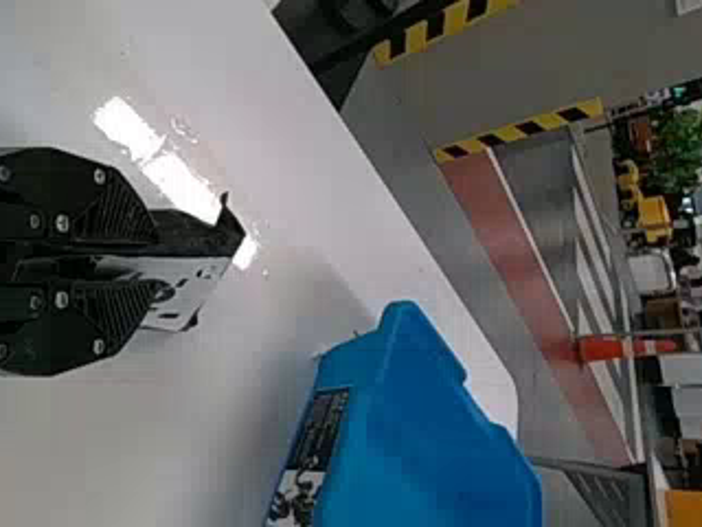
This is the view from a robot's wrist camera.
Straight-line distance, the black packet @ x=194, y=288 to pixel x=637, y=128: 940 cm.
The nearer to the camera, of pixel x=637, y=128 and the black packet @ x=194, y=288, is the black packet @ x=194, y=288.
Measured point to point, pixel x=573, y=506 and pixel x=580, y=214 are 353 cm apart.
